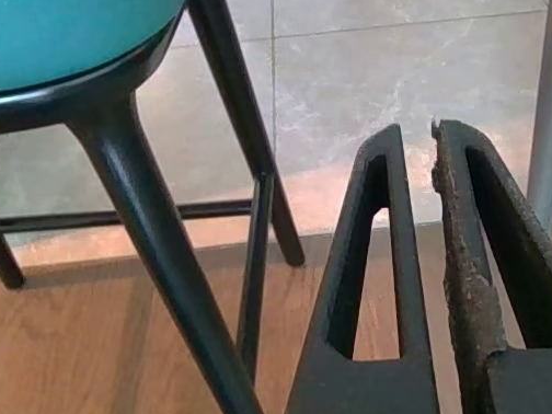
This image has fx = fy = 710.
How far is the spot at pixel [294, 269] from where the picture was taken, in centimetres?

99.7 cm

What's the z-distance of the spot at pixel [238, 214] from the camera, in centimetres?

90.9 cm

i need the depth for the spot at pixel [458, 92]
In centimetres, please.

125.0 cm

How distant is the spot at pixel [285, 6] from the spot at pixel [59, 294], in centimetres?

84.9 cm

